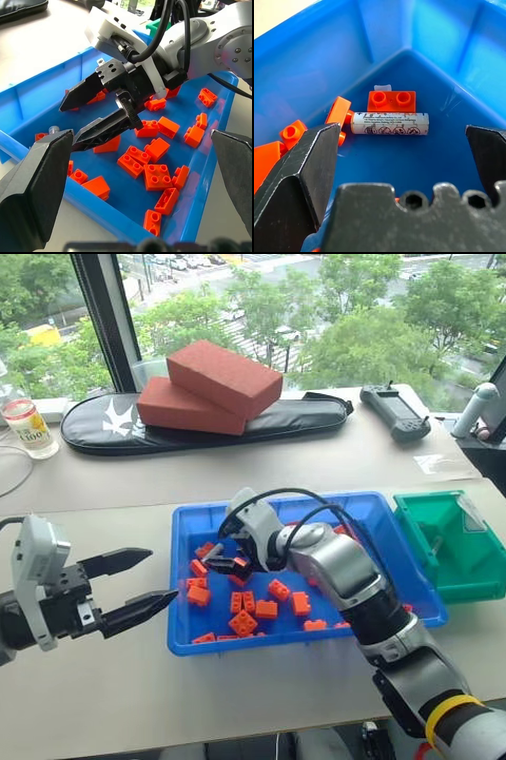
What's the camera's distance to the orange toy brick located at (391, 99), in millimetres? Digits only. 143
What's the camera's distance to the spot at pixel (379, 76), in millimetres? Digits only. 167
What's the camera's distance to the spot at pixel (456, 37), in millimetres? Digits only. 133
